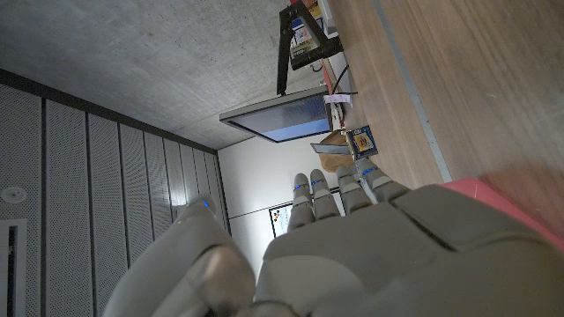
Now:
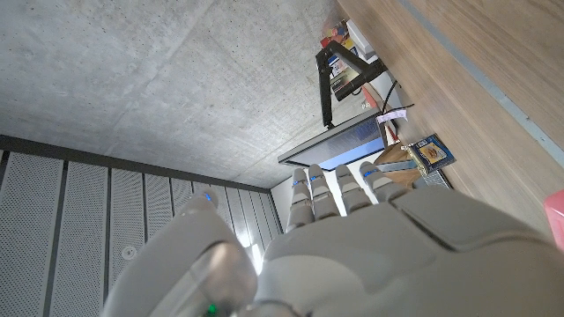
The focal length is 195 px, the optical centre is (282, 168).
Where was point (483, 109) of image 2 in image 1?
[402, 107]
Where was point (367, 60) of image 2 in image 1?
[328, 35]
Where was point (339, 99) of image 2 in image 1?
[294, 68]
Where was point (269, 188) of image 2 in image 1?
[216, 149]
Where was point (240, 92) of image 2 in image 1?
[190, 28]
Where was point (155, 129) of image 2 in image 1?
[64, 42]
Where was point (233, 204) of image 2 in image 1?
[171, 159]
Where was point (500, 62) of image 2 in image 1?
[420, 62]
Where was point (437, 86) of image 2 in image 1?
[375, 77]
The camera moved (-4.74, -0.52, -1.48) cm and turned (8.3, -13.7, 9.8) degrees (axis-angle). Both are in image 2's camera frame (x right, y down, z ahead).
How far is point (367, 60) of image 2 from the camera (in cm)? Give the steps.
Same point in image 1: (328, 35)
Lens distortion: small, but non-square pixels can throw off triangulation
Depth ≈ 73.1 cm
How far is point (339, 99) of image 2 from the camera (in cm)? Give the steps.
Same point in image 1: (294, 68)
Lens distortion: small, but non-square pixels can throw off triangulation
Depth ≈ 69.7 cm
